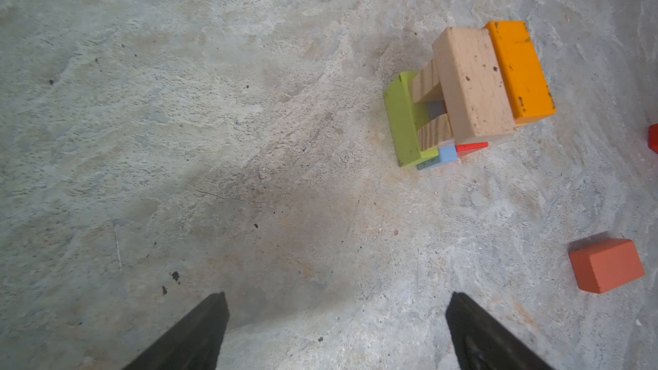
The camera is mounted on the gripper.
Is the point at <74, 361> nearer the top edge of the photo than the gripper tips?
No

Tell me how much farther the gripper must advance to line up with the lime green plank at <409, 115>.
0.106 meters

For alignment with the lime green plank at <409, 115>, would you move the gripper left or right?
Right

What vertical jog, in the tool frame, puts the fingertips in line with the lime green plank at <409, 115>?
Up by 0.040 meters

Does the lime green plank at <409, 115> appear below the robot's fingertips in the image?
No

